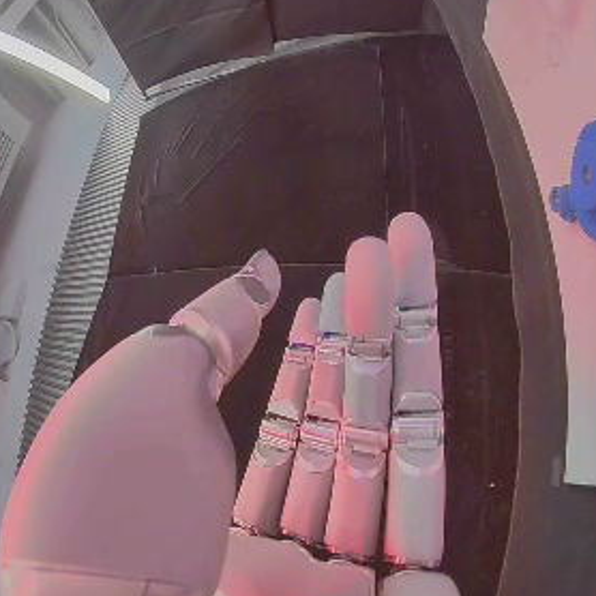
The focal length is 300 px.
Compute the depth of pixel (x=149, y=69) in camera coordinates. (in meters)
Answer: roughly 1.102 m
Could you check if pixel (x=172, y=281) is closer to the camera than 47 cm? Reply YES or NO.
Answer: NO
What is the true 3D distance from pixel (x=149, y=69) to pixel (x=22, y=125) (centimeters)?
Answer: roughly 104.9 cm
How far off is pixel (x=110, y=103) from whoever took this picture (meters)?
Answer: roughly 1.452 m
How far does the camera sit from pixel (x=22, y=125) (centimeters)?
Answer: roughly 121.6 cm
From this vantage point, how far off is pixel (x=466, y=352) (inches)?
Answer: roughly 25.9 in
